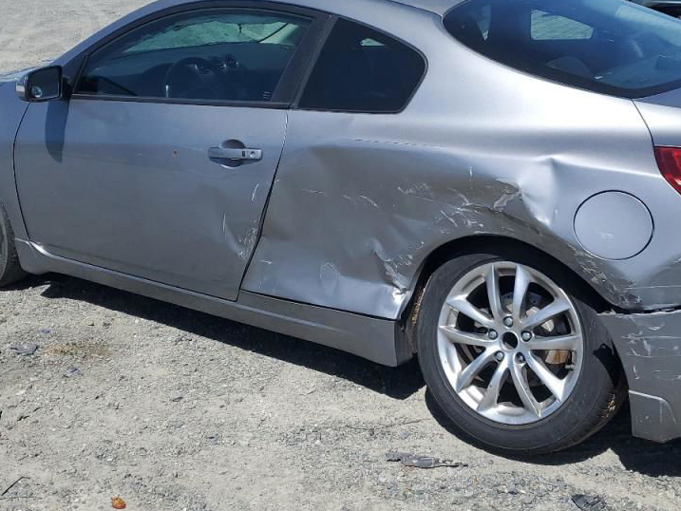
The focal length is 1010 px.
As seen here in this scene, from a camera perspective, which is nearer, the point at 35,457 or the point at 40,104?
the point at 35,457

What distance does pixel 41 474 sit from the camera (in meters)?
3.57

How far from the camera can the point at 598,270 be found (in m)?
3.00

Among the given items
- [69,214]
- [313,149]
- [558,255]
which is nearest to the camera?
[558,255]

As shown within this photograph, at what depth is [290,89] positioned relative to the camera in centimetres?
382

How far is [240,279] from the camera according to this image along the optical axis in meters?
3.99

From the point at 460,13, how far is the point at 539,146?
0.79 meters

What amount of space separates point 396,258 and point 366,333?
0.32 metres

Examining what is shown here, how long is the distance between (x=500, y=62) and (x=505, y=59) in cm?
3

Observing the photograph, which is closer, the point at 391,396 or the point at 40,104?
the point at 391,396

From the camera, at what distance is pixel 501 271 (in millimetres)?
3313

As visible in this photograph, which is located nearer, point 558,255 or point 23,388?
point 558,255

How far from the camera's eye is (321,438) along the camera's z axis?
3698 mm

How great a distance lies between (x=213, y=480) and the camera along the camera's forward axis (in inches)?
136

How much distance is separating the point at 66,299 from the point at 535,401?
2.70 m

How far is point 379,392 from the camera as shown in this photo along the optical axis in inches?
159

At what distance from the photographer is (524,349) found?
3.33 meters

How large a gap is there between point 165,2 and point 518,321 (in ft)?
6.98

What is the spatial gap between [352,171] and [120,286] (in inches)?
58.0

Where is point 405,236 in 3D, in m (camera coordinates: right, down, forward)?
(0.22, -0.06, 3.46)

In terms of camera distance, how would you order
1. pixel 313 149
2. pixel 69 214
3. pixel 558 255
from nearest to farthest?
pixel 558 255 → pixel 313 149 → pixel 69 214

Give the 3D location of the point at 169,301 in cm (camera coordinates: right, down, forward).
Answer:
(-72, 19, 436)

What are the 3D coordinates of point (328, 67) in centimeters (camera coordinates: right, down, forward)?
(-5, -70, 375)
